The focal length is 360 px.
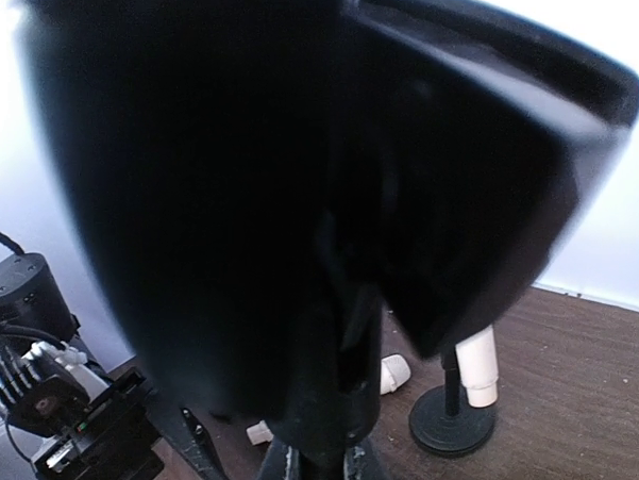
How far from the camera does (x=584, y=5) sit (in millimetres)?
342

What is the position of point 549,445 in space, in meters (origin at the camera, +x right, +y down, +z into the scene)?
(0.267, 0.237, 0.313)

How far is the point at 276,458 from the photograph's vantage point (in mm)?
71

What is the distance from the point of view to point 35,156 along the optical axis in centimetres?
53.3

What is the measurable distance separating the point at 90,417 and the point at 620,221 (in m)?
0.686

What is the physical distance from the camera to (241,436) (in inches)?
17.58

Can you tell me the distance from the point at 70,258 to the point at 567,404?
2.884 feet

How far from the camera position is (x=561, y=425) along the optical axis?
1.076 ft

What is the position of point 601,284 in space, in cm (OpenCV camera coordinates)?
(49.6, 7.7, 49.8)

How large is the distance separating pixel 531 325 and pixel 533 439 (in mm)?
214

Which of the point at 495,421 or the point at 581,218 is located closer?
the point at 495,421

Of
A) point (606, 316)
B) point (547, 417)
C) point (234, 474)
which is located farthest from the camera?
point (606, 316)

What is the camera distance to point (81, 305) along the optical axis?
631mm

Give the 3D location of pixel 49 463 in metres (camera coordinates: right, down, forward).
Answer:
(-0.156, 0.128, 0.139)

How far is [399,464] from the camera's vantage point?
35.8cm

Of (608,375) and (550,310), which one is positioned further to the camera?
(550,310)

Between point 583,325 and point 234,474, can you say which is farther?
point 583,325

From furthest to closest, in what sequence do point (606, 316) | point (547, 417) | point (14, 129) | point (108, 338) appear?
1. point (108, 338)
2. point (14, 129)
3. point (606, 316)
4. point (547, 417)

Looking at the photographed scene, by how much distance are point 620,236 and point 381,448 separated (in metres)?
0.493

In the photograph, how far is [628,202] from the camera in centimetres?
41.6

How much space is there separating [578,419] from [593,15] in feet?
1.782

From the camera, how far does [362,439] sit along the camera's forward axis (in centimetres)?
7.2
